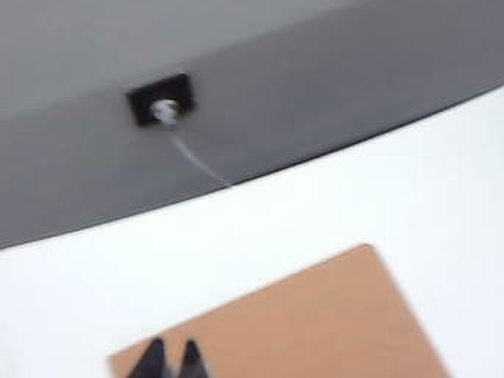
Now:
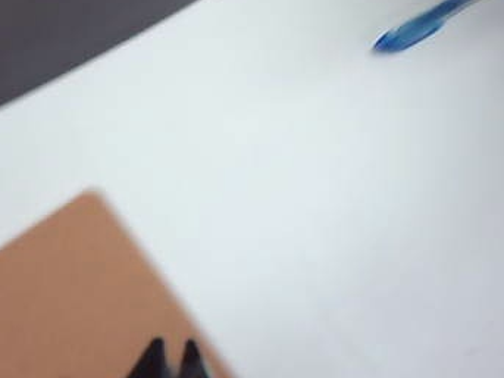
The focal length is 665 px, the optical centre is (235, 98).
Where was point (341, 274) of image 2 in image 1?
out of view
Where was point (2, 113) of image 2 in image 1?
[300, 169]
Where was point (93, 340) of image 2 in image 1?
[361, 368]
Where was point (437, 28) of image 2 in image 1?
out of view
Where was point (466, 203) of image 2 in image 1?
out of view
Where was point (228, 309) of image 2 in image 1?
[482, 373]
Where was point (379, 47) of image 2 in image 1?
out of view
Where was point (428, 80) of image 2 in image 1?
out of view
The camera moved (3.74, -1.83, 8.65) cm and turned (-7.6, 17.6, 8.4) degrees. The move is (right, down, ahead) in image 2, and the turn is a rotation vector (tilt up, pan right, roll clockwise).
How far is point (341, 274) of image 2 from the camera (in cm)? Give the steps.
Same point in image 1: out of view, so can't triangulate
Depth by eye ≈ 36.0 cm
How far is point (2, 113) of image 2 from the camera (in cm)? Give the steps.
Same point in image 1: (300, 169)
Lens distortion: small
Without the rotation = (300, 169) rotated by (7.6, -17.6, -8.4) degrees = (97, 85)
Shift in x = 97 - 2 = 95 px
Pixels from centre = 97 - 235 = -138 px
Depth = (focal length · move right - pixels from centre · move ahead) / shift = (665 · 3.74 - (-138) · 8.65) / 95 = (2487.1 - (-1193.7)) / 95 = 3680.8 / 95 = 38.7 cm
